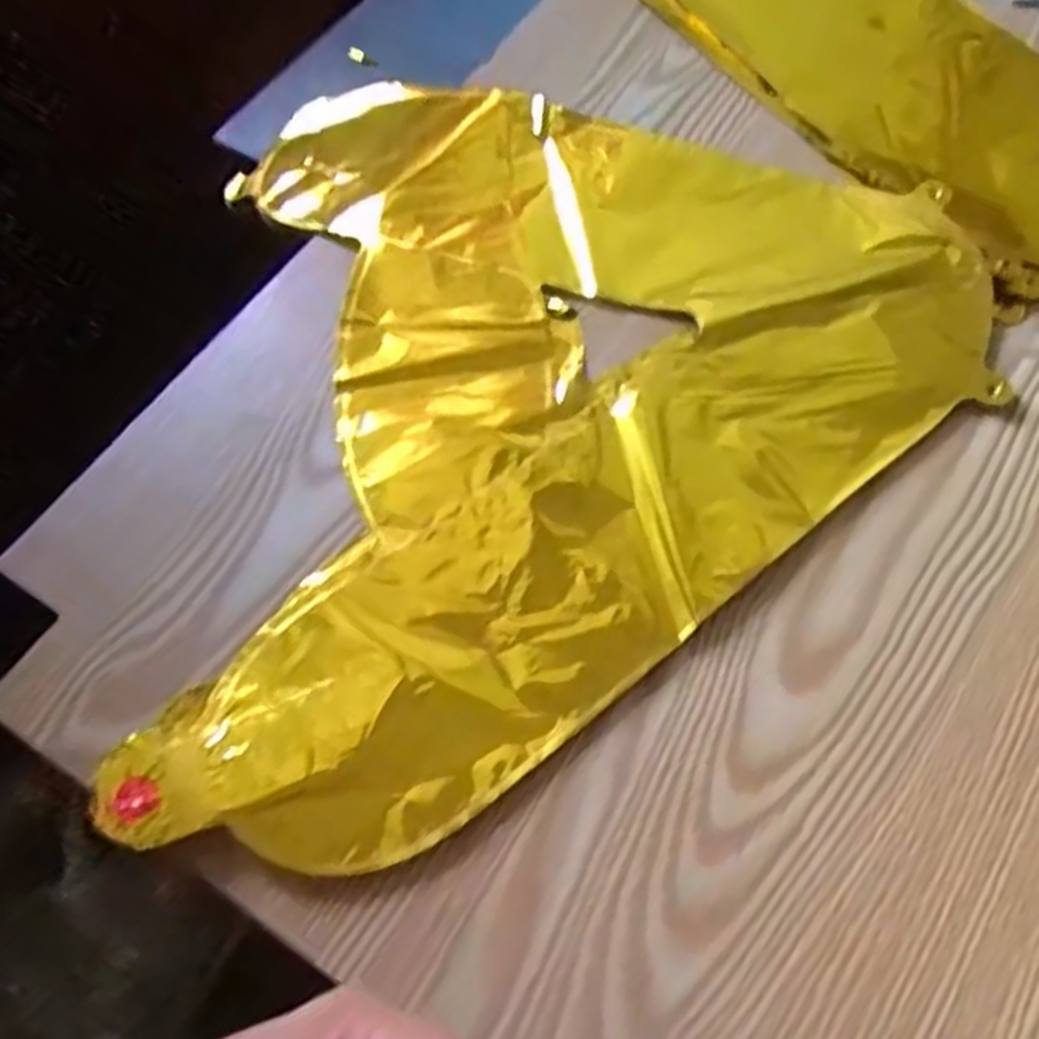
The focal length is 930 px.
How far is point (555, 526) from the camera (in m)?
0.388
